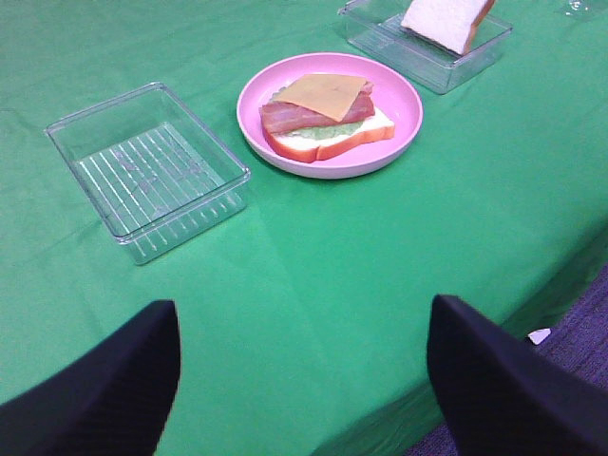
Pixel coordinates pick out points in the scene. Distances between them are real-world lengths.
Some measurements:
Prompt: How far apart, point to point, are the point at (x=233, y=116) and the point at (x=558, y=103)?
Response: From the point at (x=233, y=116) to the point at (x=558, y=103) it is 400 mm.

Prompt: Does the point at (x=451, y=371) lie farther from the camera than the point at (x=527, y=423)?
Response: Yes.

Prompt: Which of the point at (x=233, y=116) and the point at (x=382, y=243) is at the greater distance from the camera?
Response: Of the point at (x=233, y=116) and the point at (x=382, y=243), the one farther from the camera is the point at (x=233, y=116).

